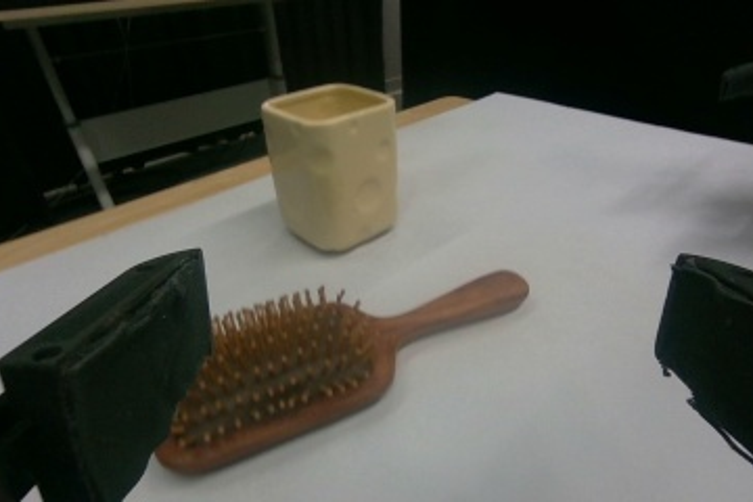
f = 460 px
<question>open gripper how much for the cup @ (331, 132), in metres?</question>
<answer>It's about 0.10 m across.</answer>
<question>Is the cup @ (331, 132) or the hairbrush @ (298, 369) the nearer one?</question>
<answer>The hairbrush is closest.</answer>
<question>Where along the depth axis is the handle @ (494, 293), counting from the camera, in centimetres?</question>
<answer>Approximately 30 cm.</answer>
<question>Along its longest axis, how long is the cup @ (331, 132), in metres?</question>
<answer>Maybe 0.14 m.</answer>
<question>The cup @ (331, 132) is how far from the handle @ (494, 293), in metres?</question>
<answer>~0.15 m</answer>
